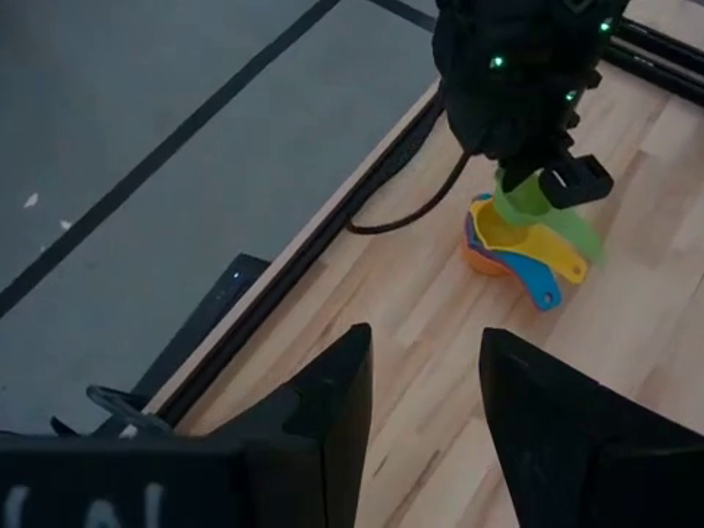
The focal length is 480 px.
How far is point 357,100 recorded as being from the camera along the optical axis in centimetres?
174.1

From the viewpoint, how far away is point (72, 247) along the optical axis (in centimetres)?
159.4

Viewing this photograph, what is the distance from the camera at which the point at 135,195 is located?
1655 mm

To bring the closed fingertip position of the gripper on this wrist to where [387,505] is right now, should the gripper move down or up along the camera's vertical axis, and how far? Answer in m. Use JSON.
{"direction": "down", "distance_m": 0.221}

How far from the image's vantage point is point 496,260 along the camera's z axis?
517 millimetres

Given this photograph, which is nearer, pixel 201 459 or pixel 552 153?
pixel 201 459

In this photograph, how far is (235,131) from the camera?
1734mm

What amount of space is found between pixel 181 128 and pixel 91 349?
81.7 centimetres

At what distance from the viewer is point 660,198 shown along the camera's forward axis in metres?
0.575

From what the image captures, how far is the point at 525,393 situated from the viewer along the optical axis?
0.255ft

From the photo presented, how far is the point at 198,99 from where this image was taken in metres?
1.811

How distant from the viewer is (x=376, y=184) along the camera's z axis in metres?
0.613

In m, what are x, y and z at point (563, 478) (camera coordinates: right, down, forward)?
(0.031, 0.031, 0.066)

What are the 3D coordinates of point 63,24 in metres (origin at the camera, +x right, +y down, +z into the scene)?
(-1.171, -0.979, 2.031)

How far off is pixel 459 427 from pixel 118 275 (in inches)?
53.19

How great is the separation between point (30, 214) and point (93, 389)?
1.422 m

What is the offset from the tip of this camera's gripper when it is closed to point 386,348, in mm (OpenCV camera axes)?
(21, 75, 425)

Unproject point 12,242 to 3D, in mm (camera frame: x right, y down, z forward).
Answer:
(-1095, -68, 1619)

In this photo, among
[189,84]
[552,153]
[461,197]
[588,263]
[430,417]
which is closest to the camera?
[552,153]

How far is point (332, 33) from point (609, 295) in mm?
1704

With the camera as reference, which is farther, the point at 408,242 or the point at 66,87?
the point at 66,87

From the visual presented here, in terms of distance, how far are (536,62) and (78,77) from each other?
2.051m

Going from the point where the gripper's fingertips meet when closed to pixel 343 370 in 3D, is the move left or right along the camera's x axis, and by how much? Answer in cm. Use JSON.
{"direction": "left", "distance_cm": 2.0}

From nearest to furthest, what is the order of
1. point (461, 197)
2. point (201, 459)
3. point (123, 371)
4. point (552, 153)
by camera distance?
point (201, 459) → point (552, 153) → point (461, 197) → point (123, 371)

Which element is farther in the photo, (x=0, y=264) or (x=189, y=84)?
(x=189, y=84)

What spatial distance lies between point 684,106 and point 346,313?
21.76 inches

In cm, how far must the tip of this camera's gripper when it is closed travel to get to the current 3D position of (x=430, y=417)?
42.1
